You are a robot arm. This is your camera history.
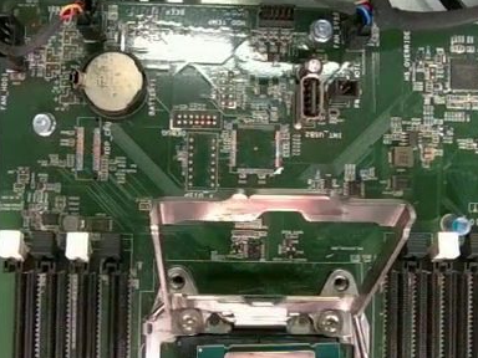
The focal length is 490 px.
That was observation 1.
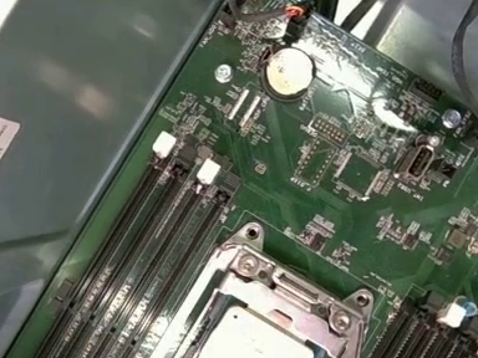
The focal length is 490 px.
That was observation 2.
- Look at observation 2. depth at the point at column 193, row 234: 20.8cm.
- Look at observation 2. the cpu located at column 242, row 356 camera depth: 20.2cm.
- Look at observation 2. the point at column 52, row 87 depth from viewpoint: 11.5cm.
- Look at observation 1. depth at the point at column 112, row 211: 16.6cm.
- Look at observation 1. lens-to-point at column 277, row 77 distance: 17.3cm.
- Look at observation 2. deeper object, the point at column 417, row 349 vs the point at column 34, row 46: The point at column 417, row 349.
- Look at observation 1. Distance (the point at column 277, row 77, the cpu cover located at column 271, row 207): 4.5cm.
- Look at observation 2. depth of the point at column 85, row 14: 11.0cm.
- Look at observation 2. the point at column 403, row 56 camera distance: 23.0cm.
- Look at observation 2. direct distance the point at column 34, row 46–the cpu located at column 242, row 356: 15.0cm.
